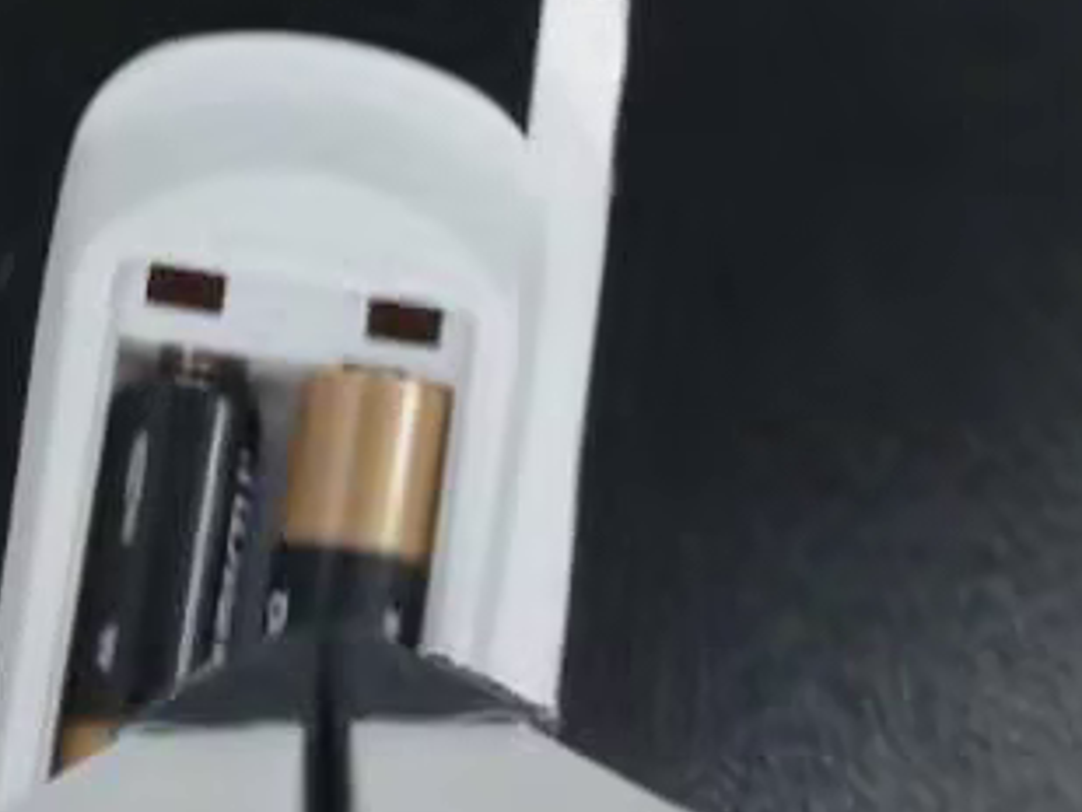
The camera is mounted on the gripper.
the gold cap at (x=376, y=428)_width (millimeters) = 14
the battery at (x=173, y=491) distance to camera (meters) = 0.204
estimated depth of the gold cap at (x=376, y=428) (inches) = 7.6
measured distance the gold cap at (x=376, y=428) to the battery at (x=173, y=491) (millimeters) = 22
